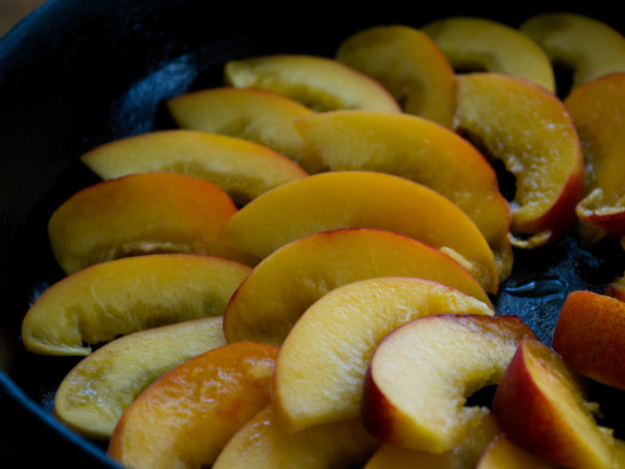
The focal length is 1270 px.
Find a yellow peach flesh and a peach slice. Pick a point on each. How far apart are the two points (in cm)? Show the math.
Yellow peach flesh: pixel (129, 373), depth ≈ 28.5 cm
Peach slice: pixel (362, 212), depth ≈ 30.6 cm
Gap across the image ≈ 6.4 cm
Depth gap = 30.6 - 28.5 = 2.1 cm
Straight-line distance = √(gap across the image² + depth gap²) = √(6.4² + 2.1²) = 6.7 cm
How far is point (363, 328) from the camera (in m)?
0.272
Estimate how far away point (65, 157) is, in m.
0.344
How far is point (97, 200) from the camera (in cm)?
31.8
